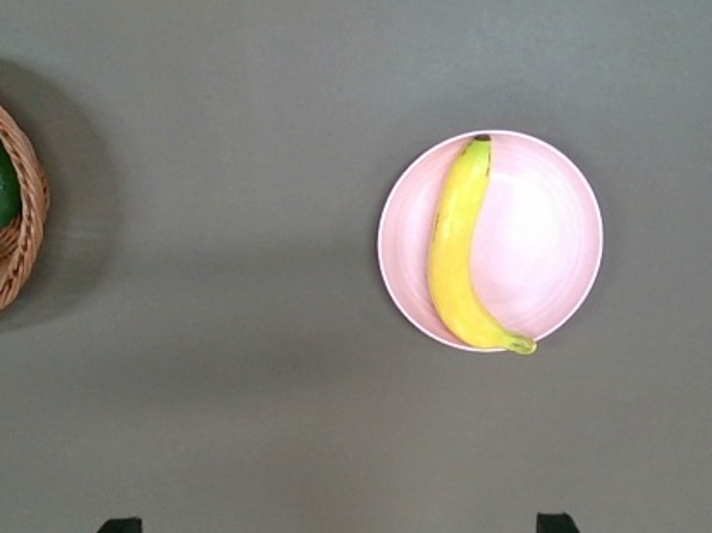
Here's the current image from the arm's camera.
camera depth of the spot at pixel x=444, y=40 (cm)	57.6
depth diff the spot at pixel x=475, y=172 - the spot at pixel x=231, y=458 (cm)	-10.9
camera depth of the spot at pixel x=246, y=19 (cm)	58.4
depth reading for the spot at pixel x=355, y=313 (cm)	63.0
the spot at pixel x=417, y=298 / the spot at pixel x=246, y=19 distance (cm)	28.6
